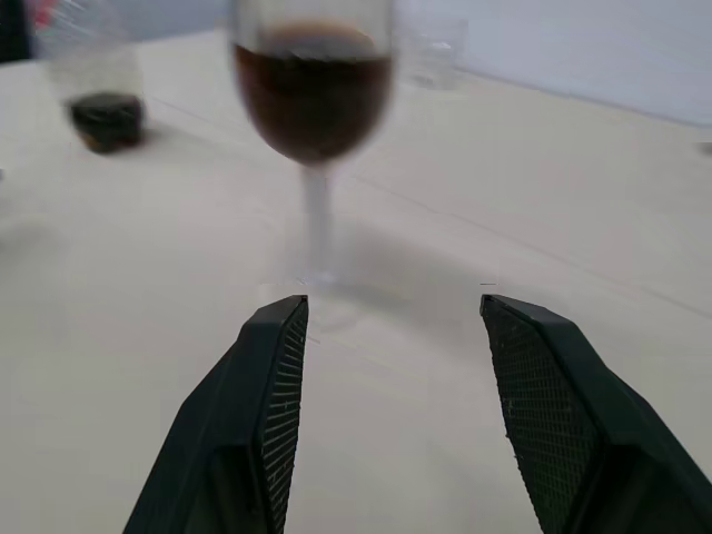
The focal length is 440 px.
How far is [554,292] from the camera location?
28.0cm

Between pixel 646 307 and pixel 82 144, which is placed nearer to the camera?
pixel 646 307

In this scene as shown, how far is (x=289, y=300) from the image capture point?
9.3 cm

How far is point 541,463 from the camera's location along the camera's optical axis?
7.2cm

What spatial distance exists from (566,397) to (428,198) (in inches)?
12.13

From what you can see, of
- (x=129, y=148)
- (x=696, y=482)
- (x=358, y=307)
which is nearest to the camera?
(x=696, y=482)

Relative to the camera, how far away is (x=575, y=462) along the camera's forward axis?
6.3 centimetres

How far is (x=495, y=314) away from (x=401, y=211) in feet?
0.831

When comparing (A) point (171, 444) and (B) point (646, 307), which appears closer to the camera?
(A) point (171, 444)

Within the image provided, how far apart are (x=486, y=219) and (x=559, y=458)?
0.962ft

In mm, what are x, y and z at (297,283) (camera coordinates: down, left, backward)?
(15, 32, -274)

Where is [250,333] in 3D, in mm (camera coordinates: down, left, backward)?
(13, 17, -76)

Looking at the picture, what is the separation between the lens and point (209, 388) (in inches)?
2.60

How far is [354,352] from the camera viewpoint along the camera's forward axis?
0.235 m

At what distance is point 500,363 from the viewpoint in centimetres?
9.2

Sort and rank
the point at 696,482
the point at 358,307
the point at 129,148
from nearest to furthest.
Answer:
1. the point at 696,482
2. the point at 358,307
3. the point at 129,148

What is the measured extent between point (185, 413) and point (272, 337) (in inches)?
0.71

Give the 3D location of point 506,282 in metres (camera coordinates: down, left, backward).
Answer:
(0.015, -0.102, -0.285)

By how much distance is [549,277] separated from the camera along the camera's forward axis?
291 mm

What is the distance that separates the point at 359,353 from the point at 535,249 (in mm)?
162

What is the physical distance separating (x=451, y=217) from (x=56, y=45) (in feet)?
1.081

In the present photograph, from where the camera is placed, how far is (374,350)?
236 mm

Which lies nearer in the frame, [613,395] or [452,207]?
[613,395]
